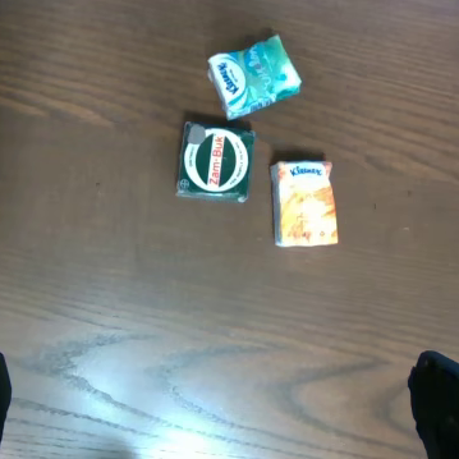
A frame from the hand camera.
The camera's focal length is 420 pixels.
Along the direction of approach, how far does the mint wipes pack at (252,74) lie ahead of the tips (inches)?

12.2in

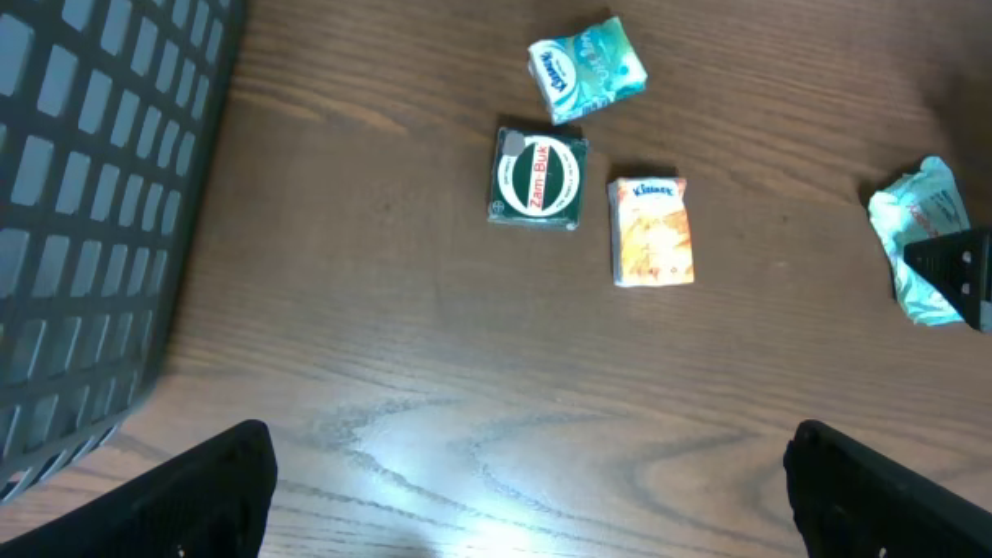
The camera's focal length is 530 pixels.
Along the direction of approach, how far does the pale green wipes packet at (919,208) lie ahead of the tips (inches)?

11.8in

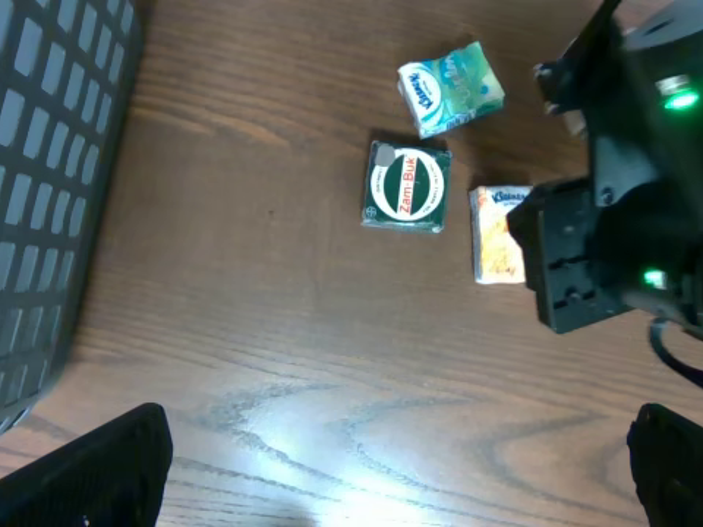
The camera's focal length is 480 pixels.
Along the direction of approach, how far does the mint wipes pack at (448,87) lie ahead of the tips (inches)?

12.2in

